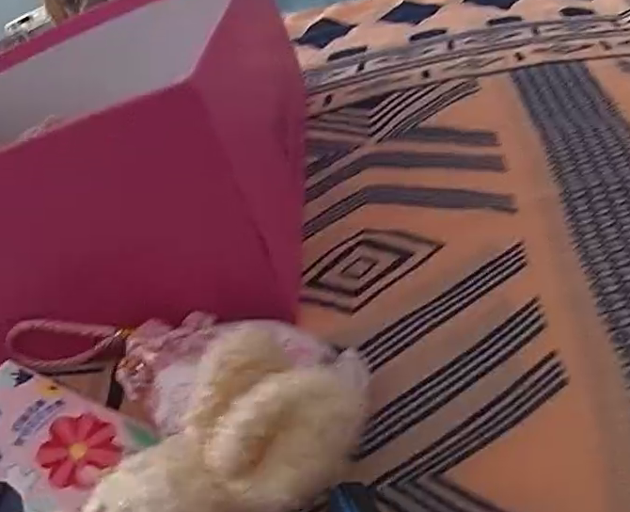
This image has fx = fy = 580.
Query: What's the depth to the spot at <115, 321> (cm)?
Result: 21.5 cm or so.
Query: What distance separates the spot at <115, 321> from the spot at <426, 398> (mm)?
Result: The distance is about 121 mm.
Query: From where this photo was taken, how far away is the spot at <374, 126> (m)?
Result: 0.326 m, roughly.
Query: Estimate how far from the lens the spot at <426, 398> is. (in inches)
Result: It's roughly 7.1 in from the lens.
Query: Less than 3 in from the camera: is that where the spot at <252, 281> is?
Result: no
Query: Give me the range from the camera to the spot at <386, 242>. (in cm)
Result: That's 24.5 cm.
